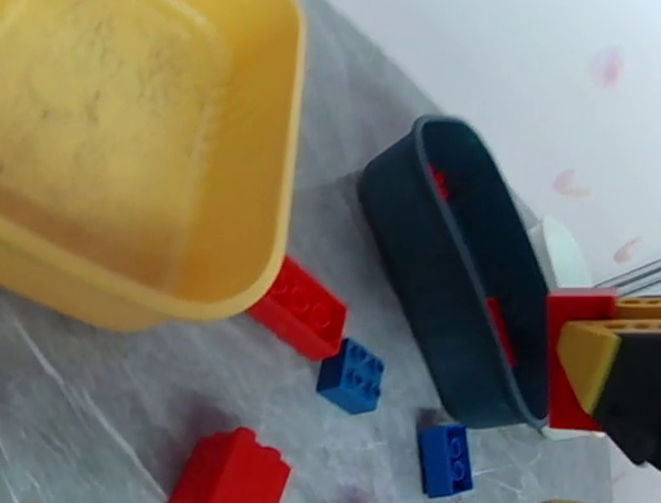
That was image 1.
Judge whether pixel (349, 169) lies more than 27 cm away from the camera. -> yes
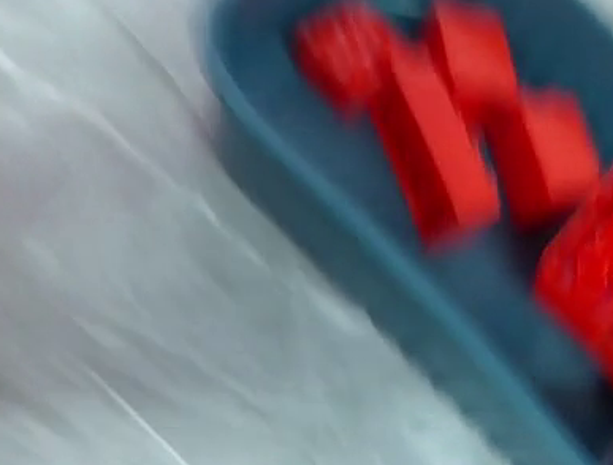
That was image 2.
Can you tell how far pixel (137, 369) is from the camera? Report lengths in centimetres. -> 21.5 cm
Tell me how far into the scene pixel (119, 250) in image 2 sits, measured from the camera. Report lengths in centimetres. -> 22.9 cm
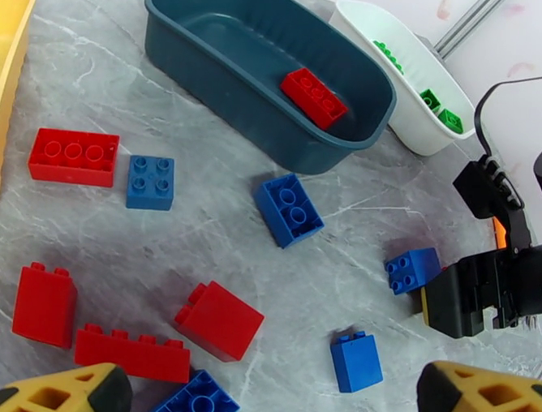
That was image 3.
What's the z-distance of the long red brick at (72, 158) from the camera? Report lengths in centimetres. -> 19.6 cm
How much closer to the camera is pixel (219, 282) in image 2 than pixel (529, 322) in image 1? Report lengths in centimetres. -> 23.9 cm
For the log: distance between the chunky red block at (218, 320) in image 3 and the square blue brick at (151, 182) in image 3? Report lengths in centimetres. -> 10.0 cm
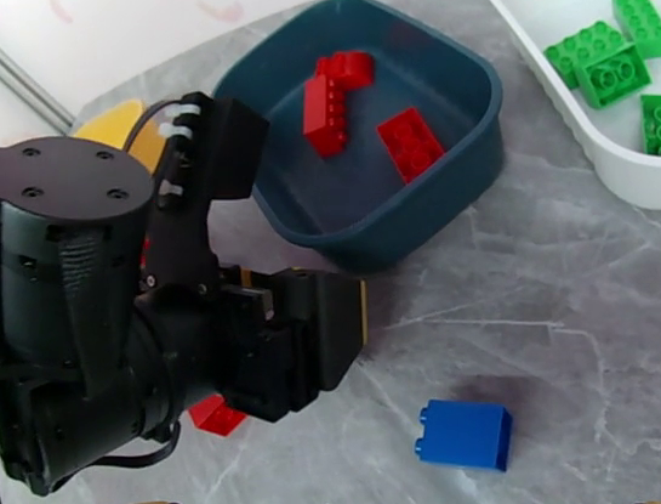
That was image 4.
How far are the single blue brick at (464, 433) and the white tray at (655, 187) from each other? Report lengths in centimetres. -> 16.3 cm
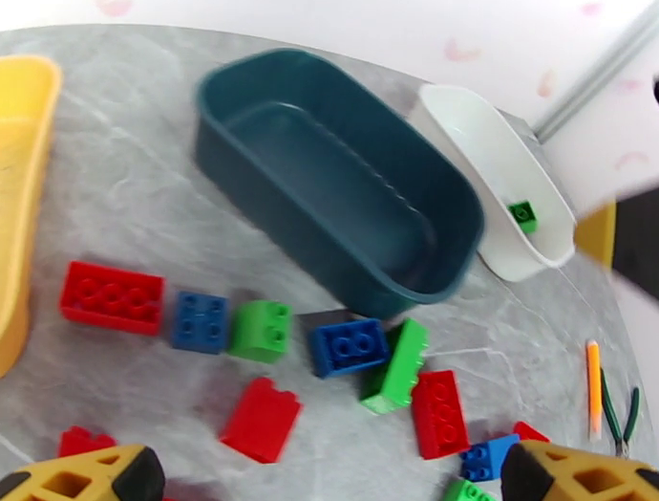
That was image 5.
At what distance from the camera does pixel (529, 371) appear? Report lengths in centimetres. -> 35.5 cm
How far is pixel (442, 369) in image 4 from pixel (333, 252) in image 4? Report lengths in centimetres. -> 9.1 cm
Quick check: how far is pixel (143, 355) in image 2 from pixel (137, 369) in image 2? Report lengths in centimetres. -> 0.5 cm
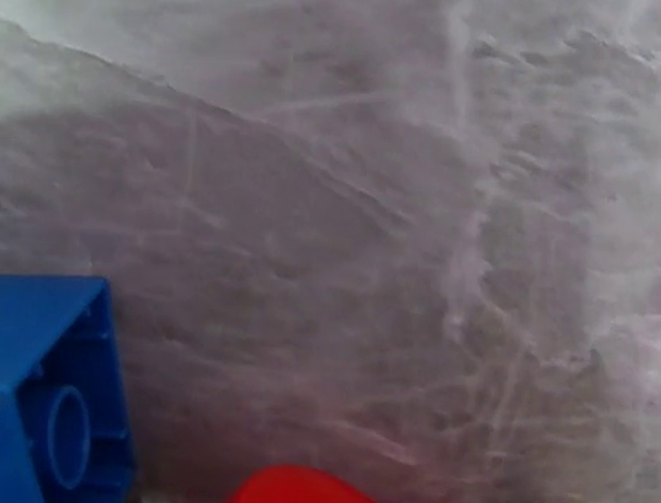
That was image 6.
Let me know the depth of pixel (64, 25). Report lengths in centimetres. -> 6.9 cm
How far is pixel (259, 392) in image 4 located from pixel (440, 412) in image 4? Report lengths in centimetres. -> 8.8 cm
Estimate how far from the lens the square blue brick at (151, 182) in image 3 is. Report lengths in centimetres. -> 21.7 cm
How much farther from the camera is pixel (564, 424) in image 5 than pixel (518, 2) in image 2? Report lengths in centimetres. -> 7.5 cm
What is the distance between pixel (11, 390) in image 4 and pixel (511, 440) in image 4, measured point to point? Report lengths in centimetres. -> 23.3 cm
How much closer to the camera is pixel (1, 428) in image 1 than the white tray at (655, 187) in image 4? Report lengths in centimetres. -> 6.8 cm
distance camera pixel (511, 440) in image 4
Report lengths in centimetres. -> 24.3 cm
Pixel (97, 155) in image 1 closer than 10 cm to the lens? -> no
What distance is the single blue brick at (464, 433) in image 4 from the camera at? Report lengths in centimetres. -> 22.8 cm
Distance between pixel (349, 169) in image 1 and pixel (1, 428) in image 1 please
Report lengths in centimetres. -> 30.3 cm
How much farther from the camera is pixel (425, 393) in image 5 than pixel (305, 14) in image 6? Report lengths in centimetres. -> 19.7 cm
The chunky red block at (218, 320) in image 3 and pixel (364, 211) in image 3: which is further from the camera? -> pixel (364, 211) in image 3
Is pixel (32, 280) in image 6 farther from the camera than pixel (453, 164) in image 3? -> no
